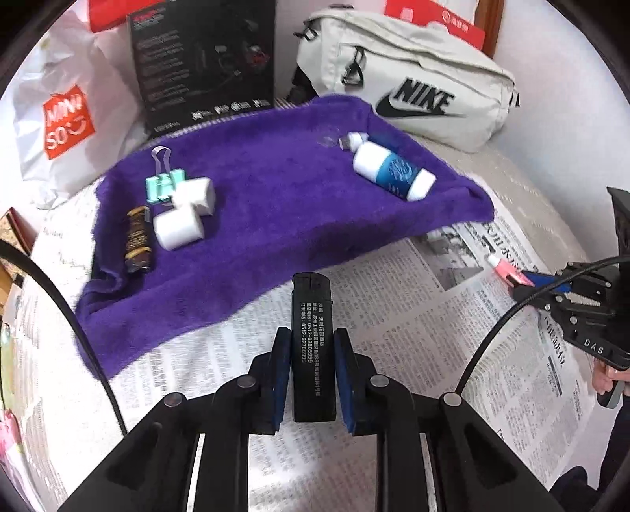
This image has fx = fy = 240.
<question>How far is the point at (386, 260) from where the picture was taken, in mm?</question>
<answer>181 mm</answer>
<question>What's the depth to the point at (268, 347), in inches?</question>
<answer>5.6 in</answer>
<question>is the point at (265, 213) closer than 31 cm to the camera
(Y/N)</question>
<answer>Y</answer>
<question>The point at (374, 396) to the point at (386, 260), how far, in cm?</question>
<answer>12.6 cm</answer>
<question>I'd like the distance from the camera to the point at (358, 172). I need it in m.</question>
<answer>0.218 m</answer>
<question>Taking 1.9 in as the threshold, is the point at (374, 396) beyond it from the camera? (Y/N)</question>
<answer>Y</answer>
